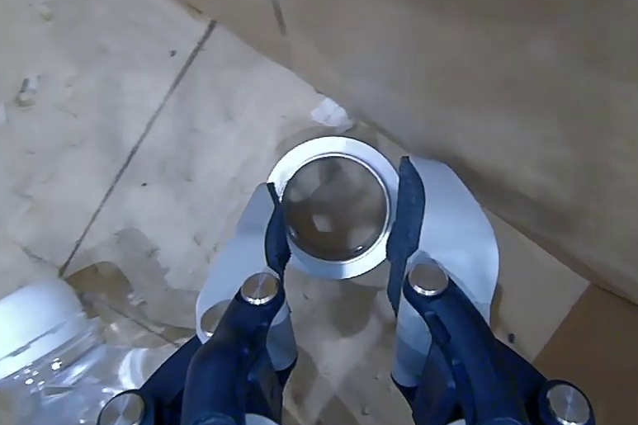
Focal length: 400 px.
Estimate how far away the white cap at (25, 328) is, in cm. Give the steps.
True span ~ 2.1 cm
Edge pixels: (7, 295), (41, 357)
Span in pixels = sqrt((41 - 7)**2 + (357 - 295)**2) = 71 px
Depth = focal length * true span / span in pixels = 400 * 2.1 / 71 = 11.8 cm
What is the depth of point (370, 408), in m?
0.162
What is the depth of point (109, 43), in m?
0.138
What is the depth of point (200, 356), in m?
0.069
